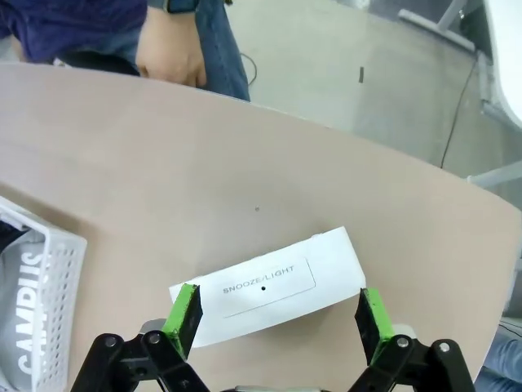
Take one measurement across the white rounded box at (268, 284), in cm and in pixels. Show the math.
Physical size ≈ 4.6 cm
Endpoints: (259, 256), (282, 322)
Apparent size = sqrt((282 - 259)^2 + (322 - 256)^2) = 70 px
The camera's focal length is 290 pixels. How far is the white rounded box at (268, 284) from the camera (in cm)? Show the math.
Depth = focal length * physical size / apparent size = 290 * 4.6 / 70 = 19.1 cm
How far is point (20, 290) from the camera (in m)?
0.211
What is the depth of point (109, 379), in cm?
7.1
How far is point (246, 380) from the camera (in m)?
0.242
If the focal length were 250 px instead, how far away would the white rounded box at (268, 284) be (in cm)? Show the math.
Depth = focal length * physical size / apparent size = 250 * 4.6 / 70 = 16.4 cm
